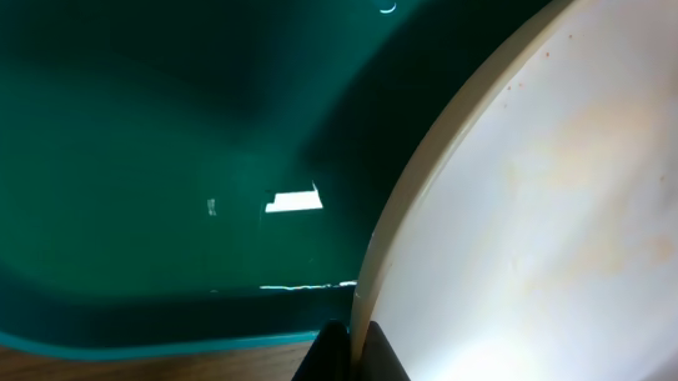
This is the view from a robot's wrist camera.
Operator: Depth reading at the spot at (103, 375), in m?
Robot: About 0.162 metres
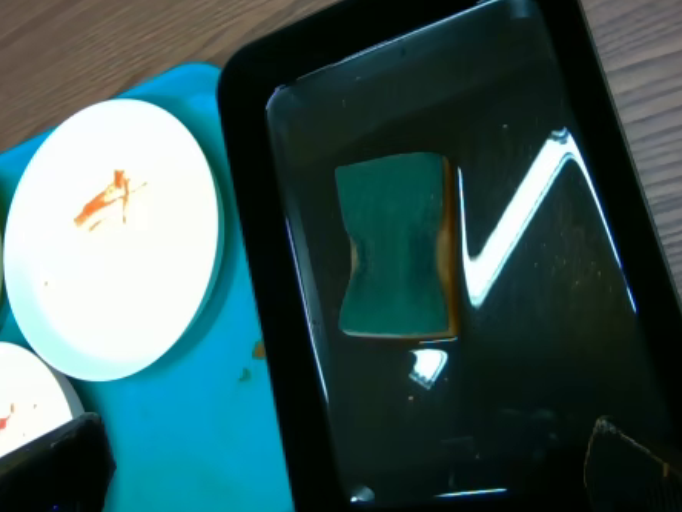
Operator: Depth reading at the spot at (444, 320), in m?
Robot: About 0.246 metres
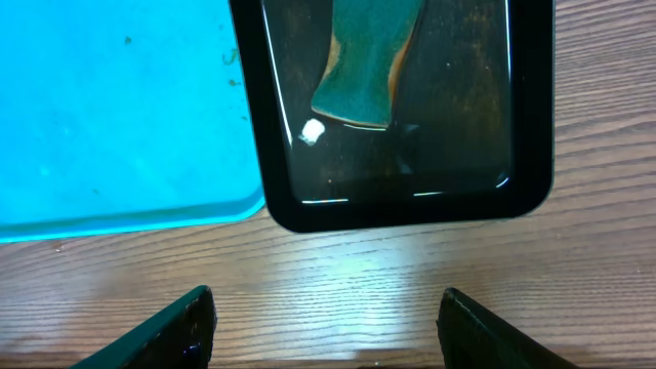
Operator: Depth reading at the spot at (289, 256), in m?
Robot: About 0.291 metres
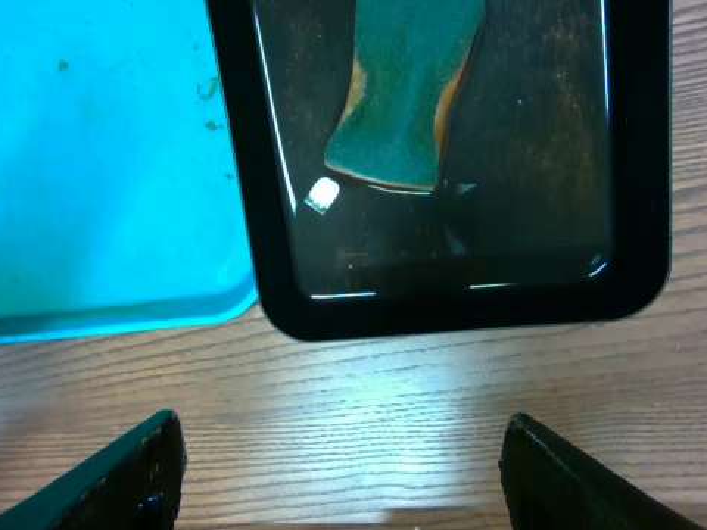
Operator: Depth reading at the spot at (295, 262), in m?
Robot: About 0.271 metres
